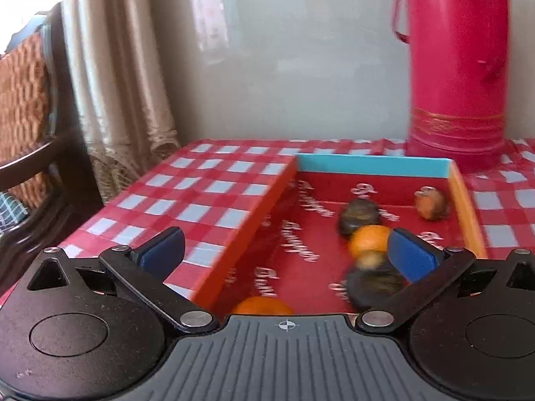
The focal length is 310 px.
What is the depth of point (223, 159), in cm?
49.3
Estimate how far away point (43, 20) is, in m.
0.57
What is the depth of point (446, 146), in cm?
35.6
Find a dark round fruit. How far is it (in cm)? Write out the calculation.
Pixel: (362, 212)
Edges: (337, 223), (378, 206)
Size in pixels = √((378 − 337)² + (223 − 206)²) = 44 px
Physical size ≈ 4.0 cm
Distance from the camera = focal length × physical size / size in pixels = 310 × 4.0 / 44 = 28.2 cm
